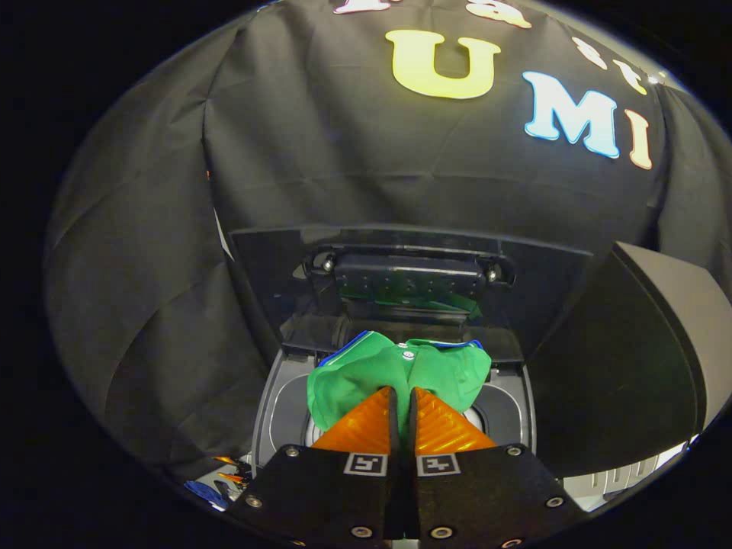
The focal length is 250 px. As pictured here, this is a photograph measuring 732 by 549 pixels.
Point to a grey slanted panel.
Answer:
(685, 320)

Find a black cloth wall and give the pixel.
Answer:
(144,305)

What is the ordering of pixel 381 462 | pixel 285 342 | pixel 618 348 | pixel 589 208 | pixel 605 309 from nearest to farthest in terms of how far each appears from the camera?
pixel 381 462
pixel 618 348
pixel 605 309
pixel 285 342
pixel 589 208

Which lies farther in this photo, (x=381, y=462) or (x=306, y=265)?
(x=306, y=265)

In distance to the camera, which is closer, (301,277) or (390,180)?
(301,277)

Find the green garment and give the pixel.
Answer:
(403, 366)

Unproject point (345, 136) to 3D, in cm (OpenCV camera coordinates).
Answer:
(-6.9, -39.5, 53.8)

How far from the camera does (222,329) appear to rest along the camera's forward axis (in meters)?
0.612

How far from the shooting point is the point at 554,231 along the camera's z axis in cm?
63.2

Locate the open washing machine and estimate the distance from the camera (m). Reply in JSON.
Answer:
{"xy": [274, 396], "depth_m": 0.288}

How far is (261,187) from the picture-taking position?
1.879ft

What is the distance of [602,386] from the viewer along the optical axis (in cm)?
17.3

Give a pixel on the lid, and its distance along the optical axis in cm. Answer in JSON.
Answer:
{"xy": [412, 259], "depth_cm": 21.9}

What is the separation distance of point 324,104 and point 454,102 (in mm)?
332

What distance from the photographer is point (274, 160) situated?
53.8 cm

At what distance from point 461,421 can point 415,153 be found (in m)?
0.655

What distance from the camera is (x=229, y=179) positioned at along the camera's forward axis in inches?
20.45

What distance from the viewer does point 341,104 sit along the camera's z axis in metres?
0.480

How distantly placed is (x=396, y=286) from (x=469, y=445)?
181 mm

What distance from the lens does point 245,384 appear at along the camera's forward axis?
70.9 centimetres

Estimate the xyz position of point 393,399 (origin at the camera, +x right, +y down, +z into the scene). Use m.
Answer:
(0.012, 0.075, 0.115)
